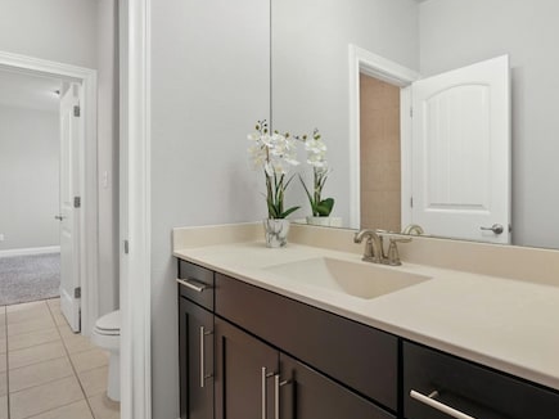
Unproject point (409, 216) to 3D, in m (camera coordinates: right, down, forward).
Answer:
(0.49, 0.03, 1.35)

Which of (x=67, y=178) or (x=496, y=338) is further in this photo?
(x=67, y=178)

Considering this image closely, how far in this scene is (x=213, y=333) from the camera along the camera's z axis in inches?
52.0

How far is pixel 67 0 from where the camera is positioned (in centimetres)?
273

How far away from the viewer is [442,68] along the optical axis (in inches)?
47.2

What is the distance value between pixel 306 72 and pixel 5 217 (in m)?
6.57

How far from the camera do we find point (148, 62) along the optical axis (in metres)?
1.47

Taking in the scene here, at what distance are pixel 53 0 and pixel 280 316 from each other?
299cm

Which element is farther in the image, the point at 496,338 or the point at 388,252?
the point at 388,252

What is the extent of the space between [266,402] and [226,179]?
1.00 metres

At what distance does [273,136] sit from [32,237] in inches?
257

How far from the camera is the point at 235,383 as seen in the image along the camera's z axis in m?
1.20

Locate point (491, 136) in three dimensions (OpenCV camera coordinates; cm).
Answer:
(65, -22, 110)

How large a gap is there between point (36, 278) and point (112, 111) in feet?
10.3

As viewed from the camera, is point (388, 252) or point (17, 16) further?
point (17, 16)

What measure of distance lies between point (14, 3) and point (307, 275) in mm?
2819

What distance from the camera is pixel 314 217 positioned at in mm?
1769

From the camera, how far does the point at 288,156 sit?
1.70 m

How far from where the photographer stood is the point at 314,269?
56.0 inches

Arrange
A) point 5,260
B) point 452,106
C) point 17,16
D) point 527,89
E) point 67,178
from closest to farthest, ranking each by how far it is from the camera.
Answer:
point 527,89, point 452,106, point 17,16, point 67,178, point 5,260

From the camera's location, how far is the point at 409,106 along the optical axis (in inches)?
51.8

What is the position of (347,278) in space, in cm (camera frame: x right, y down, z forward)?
(26, 26, 137)

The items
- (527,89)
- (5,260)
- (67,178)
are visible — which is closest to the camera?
(527,89)
